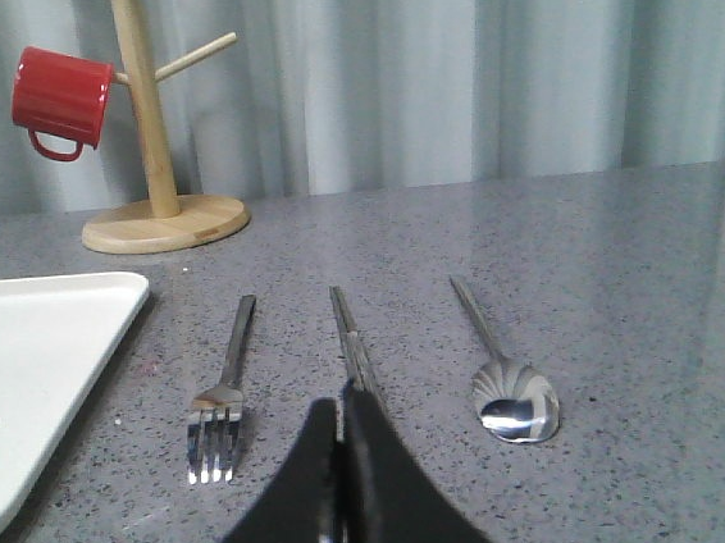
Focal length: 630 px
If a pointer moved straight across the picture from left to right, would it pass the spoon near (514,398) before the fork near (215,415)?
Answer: no
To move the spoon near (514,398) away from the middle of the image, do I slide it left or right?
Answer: right
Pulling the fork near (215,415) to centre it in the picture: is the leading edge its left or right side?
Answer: right
